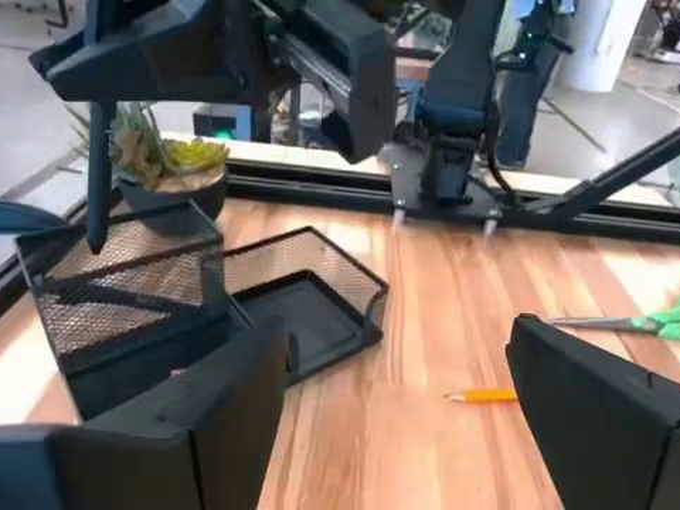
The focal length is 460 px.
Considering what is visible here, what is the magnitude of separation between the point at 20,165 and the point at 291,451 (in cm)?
273.8

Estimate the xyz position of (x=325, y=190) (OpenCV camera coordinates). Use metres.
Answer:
(-0.016, -0.074, 0.531)

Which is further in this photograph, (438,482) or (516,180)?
(516,180)

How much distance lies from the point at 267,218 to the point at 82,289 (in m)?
0.257

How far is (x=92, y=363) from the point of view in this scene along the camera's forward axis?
279 mm

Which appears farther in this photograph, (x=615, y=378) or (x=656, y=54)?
(x=656, y=54)

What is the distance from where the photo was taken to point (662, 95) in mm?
4223

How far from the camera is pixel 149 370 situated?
29.1 cm

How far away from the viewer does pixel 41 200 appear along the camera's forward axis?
213.8cm

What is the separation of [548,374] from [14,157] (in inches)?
118.89

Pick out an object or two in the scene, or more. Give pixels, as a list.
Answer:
- black wire-mesh organizer (191, 296)

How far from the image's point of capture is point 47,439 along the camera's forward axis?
0.118 ft

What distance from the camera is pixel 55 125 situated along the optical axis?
289.1cm

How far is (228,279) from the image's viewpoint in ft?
1.287

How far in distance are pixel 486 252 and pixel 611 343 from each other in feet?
0.490

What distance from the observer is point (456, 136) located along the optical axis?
0.494 m

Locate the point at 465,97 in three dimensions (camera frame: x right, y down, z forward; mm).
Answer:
(131, -165, 473)

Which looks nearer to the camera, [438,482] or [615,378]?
[615,378]
